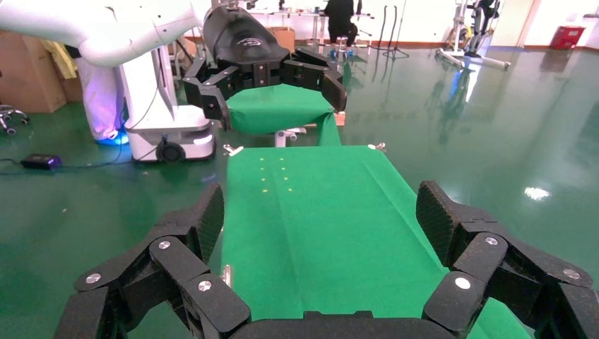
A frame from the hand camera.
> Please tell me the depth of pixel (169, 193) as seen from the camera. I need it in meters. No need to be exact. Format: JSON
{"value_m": 1.58}
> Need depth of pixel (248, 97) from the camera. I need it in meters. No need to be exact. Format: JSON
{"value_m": 1.37}
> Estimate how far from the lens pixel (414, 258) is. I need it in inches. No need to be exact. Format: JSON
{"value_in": 27}
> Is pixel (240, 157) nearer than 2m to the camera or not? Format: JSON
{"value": true}
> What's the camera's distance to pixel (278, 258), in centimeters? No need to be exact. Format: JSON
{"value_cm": 67}
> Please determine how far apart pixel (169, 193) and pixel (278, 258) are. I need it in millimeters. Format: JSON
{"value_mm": 1109}
